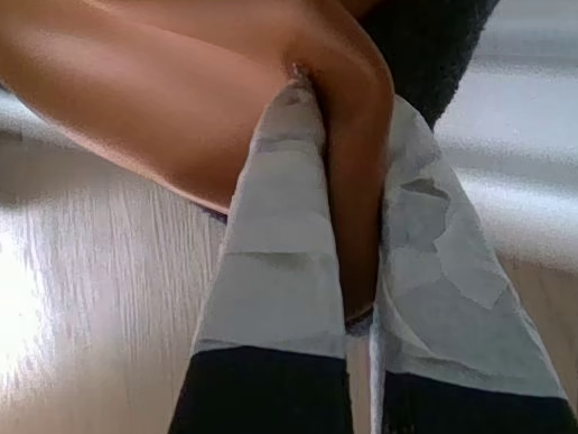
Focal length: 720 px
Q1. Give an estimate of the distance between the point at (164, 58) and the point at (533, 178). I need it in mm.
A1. 163 mm.

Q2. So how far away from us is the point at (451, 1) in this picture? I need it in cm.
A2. 12.6 cm.

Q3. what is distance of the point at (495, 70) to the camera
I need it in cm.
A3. 25.7 cm.

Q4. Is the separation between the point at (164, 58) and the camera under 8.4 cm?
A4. No.

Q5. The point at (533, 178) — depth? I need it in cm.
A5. 26.2 cm.

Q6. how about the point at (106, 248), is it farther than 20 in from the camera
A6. Yes.

